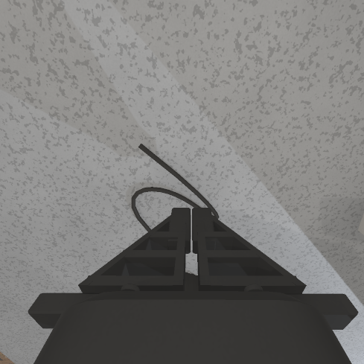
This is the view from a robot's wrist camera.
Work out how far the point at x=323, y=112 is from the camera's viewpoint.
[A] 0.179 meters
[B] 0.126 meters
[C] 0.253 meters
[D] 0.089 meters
D
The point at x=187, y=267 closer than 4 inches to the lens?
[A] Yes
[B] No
B
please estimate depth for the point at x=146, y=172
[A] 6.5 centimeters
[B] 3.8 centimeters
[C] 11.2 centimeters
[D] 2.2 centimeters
C
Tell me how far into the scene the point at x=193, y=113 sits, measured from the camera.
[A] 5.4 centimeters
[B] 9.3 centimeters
B
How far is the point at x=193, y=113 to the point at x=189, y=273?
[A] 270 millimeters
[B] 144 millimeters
B
